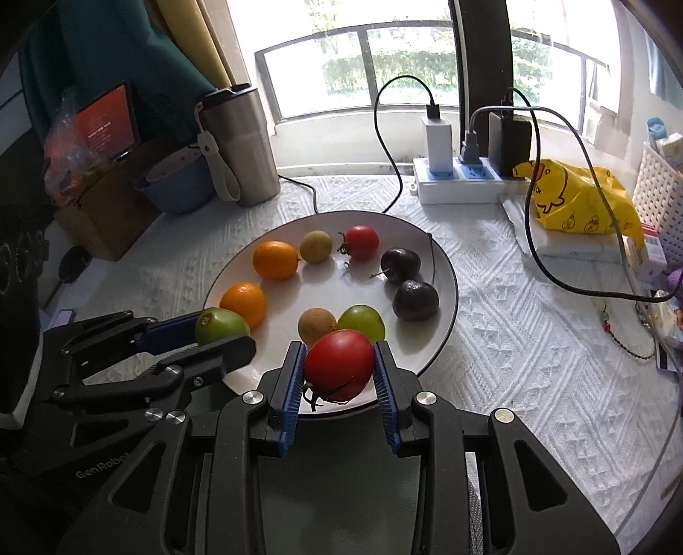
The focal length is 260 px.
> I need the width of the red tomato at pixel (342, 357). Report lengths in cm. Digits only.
3.1
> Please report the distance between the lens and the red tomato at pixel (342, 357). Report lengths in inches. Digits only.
4.1
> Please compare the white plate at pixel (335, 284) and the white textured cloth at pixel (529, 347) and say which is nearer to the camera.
white textured cloth
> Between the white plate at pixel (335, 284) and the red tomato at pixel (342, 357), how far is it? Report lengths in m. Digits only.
0.105
